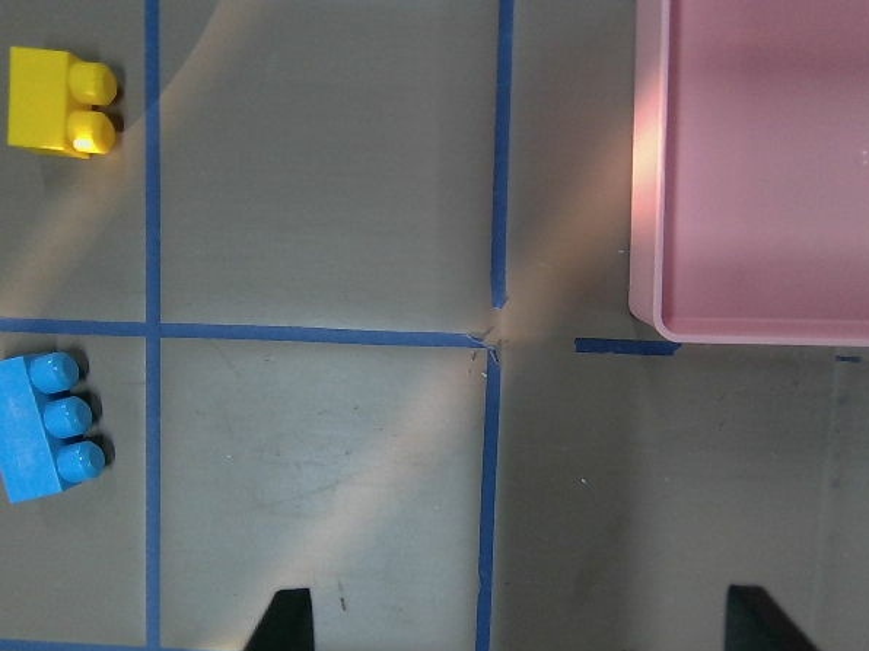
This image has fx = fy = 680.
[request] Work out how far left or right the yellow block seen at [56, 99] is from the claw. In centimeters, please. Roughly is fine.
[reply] left: 28 centimeters
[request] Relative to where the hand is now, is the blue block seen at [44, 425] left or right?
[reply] left
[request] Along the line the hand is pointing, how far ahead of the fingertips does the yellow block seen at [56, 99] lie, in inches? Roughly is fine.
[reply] roughly 11 inches
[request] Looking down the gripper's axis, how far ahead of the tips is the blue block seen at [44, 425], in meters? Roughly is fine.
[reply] roughly 0.29 meters
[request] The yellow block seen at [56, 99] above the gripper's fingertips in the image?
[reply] yes
